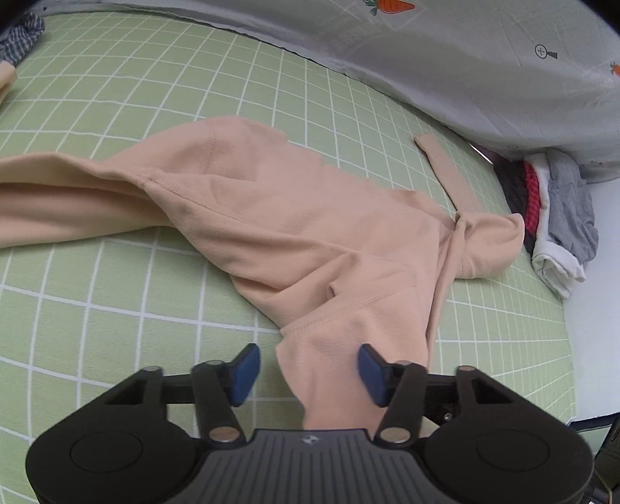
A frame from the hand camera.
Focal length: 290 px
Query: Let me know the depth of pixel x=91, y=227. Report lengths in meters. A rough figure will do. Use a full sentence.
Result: From the viewpoint of this photo, pixel x=91, y=227 is 0.15 meters away.
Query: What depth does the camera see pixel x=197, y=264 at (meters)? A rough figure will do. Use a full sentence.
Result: The camera sees pixel x=197, y=264 at a depth of 0.19 meters.
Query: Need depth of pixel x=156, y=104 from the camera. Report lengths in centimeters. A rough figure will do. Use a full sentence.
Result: Pixel x=156, y=104 appears at a camera distance of 21 centimeters.
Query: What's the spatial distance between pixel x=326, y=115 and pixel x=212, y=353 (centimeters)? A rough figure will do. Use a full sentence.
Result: Pixel x=326, y=115 and pixel x=212, y=353 are 30 centimeters apart.
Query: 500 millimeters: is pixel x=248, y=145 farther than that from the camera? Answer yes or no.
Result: No.
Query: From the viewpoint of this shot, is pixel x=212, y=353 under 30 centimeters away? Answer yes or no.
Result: Yes.
